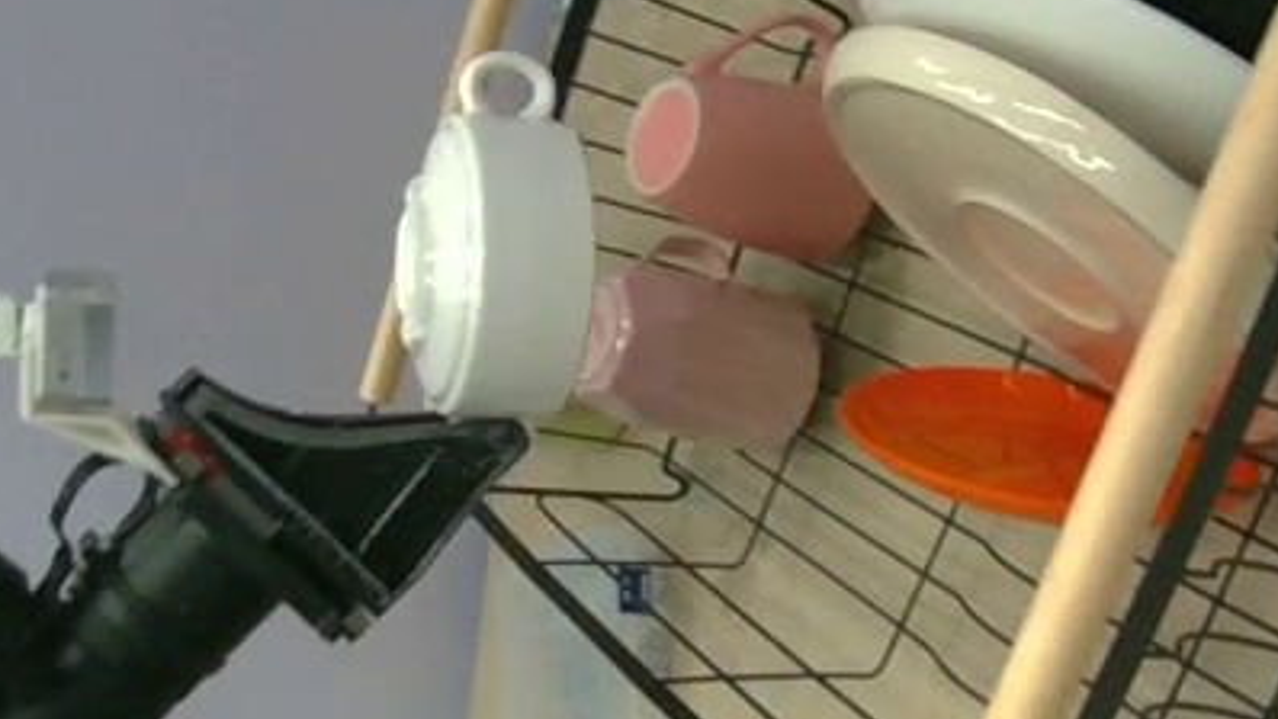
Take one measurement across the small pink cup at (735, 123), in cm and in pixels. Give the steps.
Real span ≈ 10.2 cm
Opposite edges: (719, 45), (762, 249)
Apparent span = √((762 - 719)² + (249 - 45)²) = 208 px
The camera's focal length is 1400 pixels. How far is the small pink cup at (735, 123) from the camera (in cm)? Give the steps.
Depth = focal length × real span / apparent span = 1400 × 10.2 / 208 = 68.7 cm
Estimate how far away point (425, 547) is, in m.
0.501
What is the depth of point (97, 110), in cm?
88.0
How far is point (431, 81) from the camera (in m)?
1.000
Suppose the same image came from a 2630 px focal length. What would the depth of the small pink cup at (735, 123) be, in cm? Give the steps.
Depth = focal length × real span / apparent span = 2630 × 10.2 / 208 = 129.0 cm
